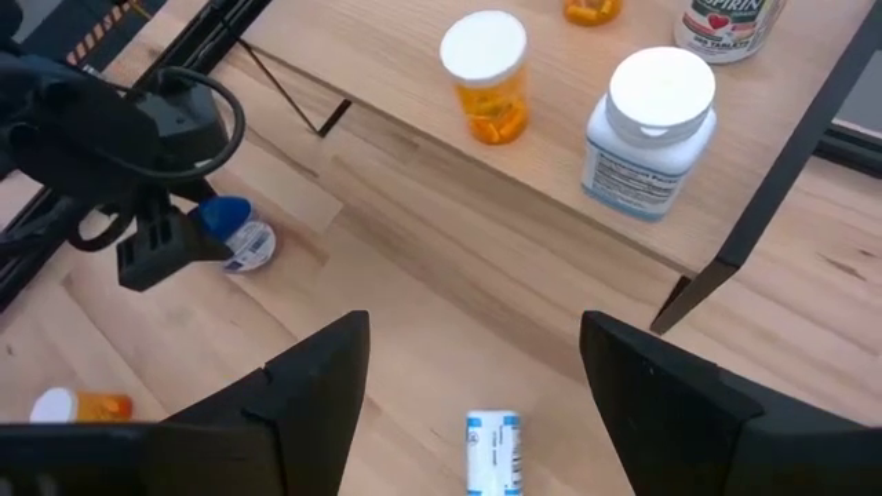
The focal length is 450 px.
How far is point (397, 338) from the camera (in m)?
0.41
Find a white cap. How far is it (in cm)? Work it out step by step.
Location: (485, 39)
Edge pixels: (440, 48), (525, 48)
Span in the image = 525 - 440 = 85 px
Actual span ~ 4.5 cm
Distance = focal length * actual span / span in the image = 450 * 4.5 / 85 = 23.8 cm
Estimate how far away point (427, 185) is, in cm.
45.8
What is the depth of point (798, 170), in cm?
20.2
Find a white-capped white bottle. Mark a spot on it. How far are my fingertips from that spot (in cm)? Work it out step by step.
Where the fingertips would meet: pixel (480, 328), depth ~ 10.9 cm
White-capped white bottle: pixel (653, 117), depth ~ 17.5 cm
Ahead = object depth - fingertip depth = 17.5 - 10.9 = 6.6 cm
Right of the fingertips ~ 7.5 cm
Down from the fingertips ~ -7.1 cm
Total distance = sqrt(ahead**2 + right**2 + down**2) = sqrt(6.6**2 + 7.5**2 + (-7.1)**2) = 12.3 cm
